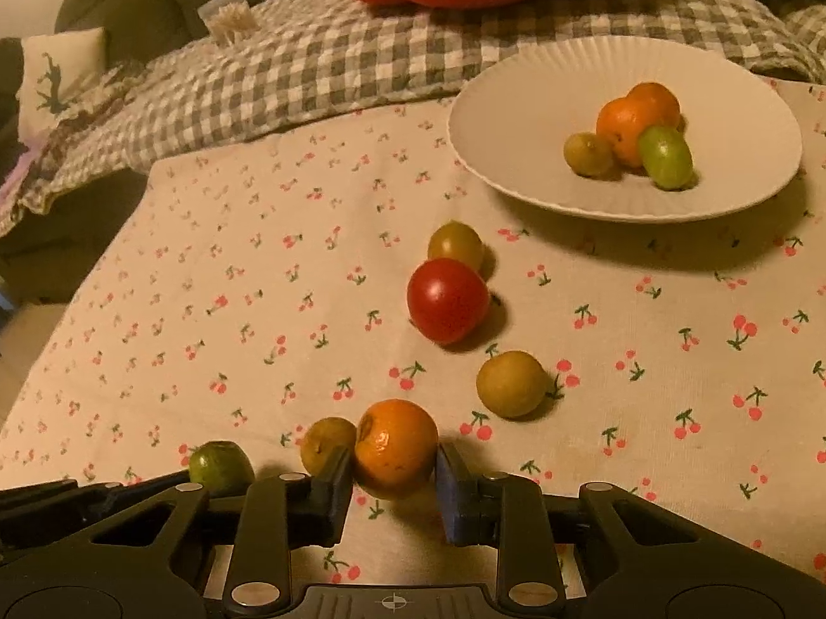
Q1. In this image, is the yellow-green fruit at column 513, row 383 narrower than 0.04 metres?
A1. yes

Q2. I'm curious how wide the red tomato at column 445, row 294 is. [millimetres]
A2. 36 millimetres

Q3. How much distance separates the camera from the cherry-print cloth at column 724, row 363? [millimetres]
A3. 163 millimetres

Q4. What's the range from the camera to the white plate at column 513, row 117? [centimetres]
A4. 27.2 centimetres

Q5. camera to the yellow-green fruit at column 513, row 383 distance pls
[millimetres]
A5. 176 millimetres

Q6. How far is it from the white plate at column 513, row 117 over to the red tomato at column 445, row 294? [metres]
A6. 0.151 metres

